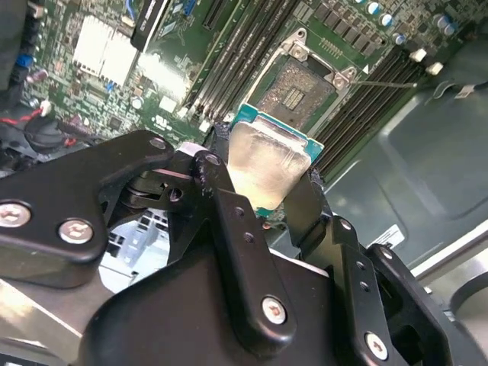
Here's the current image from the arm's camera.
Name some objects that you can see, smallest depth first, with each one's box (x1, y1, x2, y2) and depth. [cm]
black RAM slot: [216, 0, 300, 119], 24.6 cm
green computer motherboard: [24, 0, 486, 145], 25.6 cm
metal CPU socket: [257, 58, 336, 130], 27.2 cm
black RAM slot: [314, 48, 425, 176], 28.4 cm

